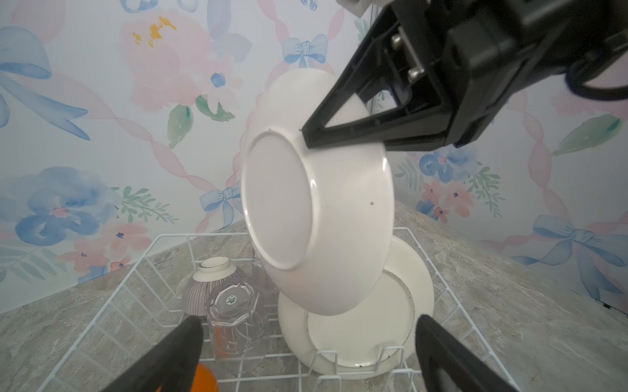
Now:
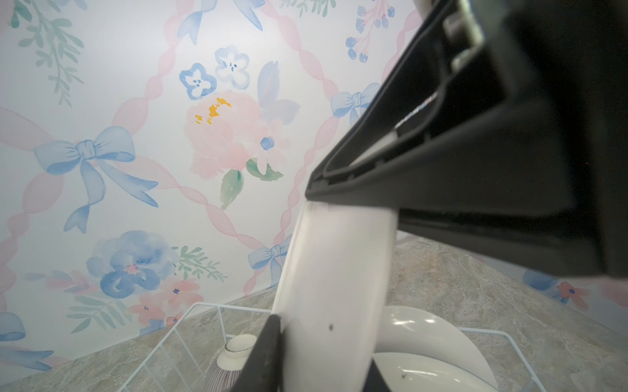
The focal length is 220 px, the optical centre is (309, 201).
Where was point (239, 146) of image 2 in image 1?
[187, 79]
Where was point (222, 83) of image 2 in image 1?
[166, 0]
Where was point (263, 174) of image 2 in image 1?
[214, 114]
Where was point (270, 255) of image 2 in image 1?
[222, 198]
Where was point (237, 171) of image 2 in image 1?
[186, 108]
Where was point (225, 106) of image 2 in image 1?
[169, 28]
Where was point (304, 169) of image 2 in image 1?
[255, 113]
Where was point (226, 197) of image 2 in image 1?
[174, 135]
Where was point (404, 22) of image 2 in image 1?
out of view
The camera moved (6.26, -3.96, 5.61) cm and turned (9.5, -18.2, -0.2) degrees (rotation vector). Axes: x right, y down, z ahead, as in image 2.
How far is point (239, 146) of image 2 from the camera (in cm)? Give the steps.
Same point in image 1: (187, 79)
Lens distortion: small, but non-square pixels can throw off triangulation
Depth ~ 48.2 cm
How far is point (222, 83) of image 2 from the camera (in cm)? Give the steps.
Same point in image 1: (166, 0)
Lens distortion: small, but non-square pixels can throw off triangulation
Depth ~ 44.3 cm
